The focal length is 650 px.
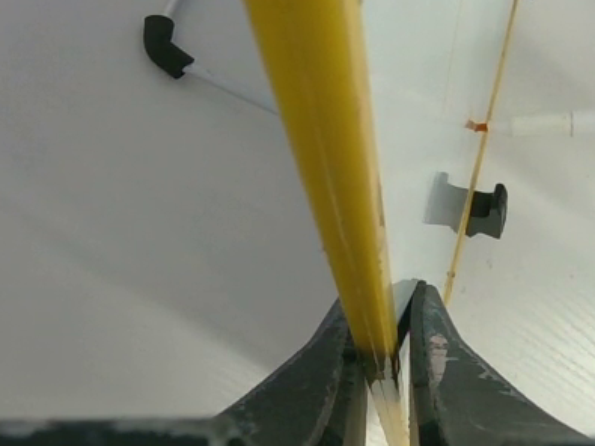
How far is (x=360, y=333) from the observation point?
95mm

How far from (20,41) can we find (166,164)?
0.208ft

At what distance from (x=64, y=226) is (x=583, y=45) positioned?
32.2 centimetres

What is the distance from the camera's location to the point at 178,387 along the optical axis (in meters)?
0.228

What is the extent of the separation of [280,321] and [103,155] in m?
0.087

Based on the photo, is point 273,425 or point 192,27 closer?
point 273,425

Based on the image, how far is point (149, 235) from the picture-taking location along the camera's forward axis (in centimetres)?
23.8

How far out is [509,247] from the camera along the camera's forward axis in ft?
1.019

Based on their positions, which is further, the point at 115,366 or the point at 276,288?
the point at 276,288

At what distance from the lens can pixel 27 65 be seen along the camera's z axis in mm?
237

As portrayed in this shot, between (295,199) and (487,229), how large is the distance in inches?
3.75

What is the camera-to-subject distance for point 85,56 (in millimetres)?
247

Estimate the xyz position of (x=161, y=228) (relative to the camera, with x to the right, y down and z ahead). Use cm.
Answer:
(-4.7, 0.2, 24.1)

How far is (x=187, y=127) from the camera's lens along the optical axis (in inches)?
10.07

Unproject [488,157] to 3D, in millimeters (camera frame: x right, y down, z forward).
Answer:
(98, -33, 322)

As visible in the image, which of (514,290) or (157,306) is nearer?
(157,306)

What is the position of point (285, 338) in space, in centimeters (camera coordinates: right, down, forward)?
(-0.4, 4.3, 24.9)

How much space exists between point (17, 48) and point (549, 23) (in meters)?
0.291

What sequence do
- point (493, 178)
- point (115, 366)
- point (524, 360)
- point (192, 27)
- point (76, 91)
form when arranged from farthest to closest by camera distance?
1. point (493, 178)
2. point (524, 360)
3. point (192, 27)
4. point (76, 91)
5. point (115, 366)

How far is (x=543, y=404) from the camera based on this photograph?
0.291 m

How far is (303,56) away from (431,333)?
69 mm

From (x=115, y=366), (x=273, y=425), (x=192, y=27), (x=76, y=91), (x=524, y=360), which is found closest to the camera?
(x=273, y=425)

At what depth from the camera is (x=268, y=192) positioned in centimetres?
26.3
